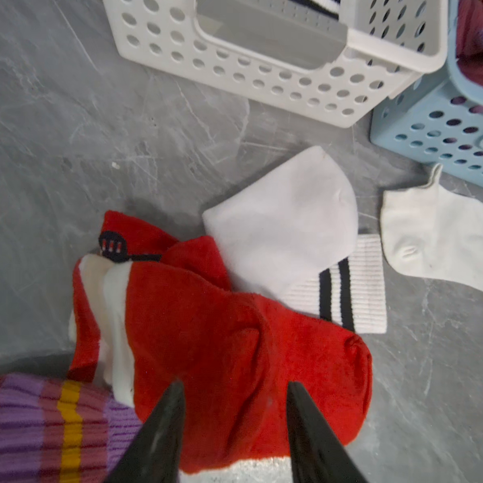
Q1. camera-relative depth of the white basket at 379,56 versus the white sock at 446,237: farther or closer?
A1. closer

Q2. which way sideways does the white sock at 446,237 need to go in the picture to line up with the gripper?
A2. left

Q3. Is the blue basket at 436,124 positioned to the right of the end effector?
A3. Yes

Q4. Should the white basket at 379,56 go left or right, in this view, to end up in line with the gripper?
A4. left

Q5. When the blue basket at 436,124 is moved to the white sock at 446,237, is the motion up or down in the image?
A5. down

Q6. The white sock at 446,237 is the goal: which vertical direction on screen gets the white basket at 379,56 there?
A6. down

